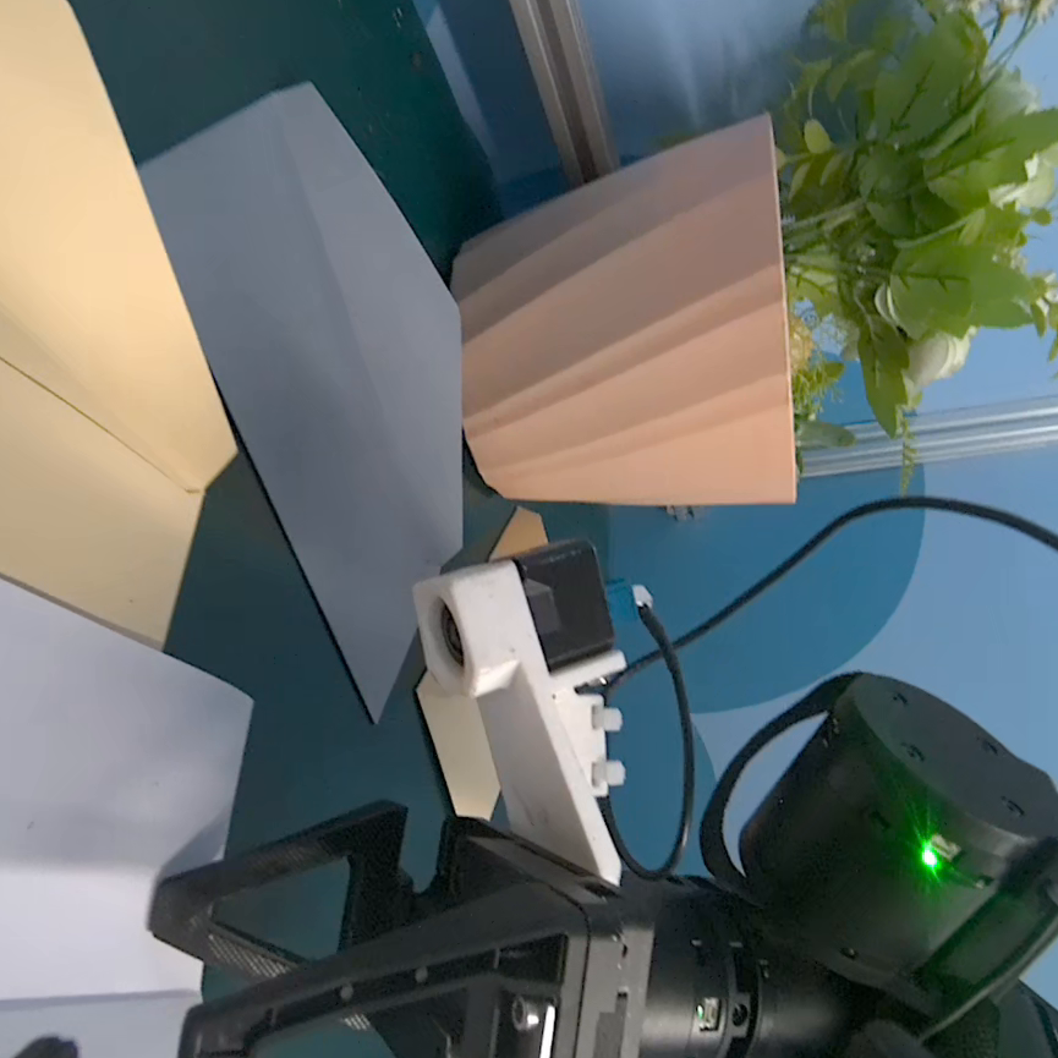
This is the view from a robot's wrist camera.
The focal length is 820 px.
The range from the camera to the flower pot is 396 mm.
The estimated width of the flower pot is 162 mm.
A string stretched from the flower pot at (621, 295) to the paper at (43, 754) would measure 312 mm.
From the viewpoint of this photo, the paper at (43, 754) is 200 mm away.
